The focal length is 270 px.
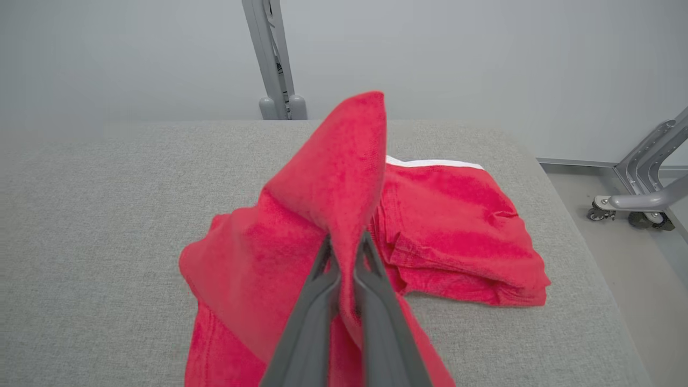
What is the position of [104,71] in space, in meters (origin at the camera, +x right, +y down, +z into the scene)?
(-0.551, -0.329, 0.589)

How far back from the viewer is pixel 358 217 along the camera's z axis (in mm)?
93

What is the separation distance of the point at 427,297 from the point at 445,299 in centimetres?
1.7

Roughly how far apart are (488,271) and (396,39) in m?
0.514

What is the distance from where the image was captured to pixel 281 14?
0.504 m

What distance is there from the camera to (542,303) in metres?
0.220

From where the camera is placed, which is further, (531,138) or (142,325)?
(531,138)

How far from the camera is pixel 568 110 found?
0.632 metres

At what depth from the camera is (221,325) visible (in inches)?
7.88

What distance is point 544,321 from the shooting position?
232 millimetres

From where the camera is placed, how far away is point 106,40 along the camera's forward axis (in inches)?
21.08

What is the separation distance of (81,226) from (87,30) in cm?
52.7

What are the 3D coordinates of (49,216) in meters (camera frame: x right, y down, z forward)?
(-0.330, 0.003, 0.285)

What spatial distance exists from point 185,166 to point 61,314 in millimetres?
190

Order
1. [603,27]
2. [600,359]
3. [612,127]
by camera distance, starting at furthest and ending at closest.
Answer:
1. [612,127]
2. [603,27]
3. [600,359]

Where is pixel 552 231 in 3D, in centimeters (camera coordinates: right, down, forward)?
(23.3, 2.0, 29.0)

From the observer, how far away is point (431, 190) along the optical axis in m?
0.277

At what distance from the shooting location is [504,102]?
0.626 metres

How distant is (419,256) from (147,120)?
812 mm

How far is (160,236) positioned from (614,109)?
96.2cm

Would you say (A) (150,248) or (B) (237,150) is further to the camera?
(B) (237,150)

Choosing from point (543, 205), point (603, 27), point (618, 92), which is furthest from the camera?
point (618, 92)

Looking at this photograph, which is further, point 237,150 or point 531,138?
point 531,138
